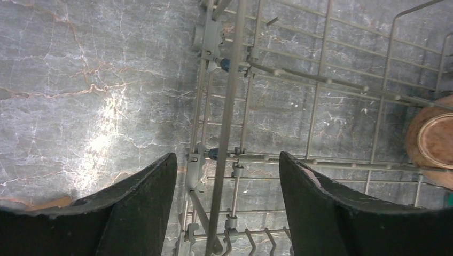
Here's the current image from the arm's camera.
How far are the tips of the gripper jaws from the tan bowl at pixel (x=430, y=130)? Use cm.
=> 28.9 cm in a straight line.
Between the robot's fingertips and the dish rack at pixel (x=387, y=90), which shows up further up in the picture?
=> The dish rack at pixel (x=387, y=90) is further up in the picture.
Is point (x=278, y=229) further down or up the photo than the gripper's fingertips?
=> In the photo, point (x=278, y=229) appears further down.
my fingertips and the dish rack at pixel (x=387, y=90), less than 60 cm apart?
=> Yes
